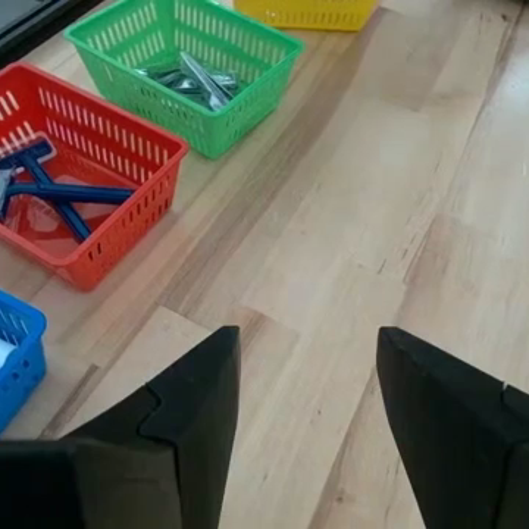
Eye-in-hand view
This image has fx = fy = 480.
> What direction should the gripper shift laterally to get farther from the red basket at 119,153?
right
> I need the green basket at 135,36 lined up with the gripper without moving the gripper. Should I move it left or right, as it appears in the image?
right
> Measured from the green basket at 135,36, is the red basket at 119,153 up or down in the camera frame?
down
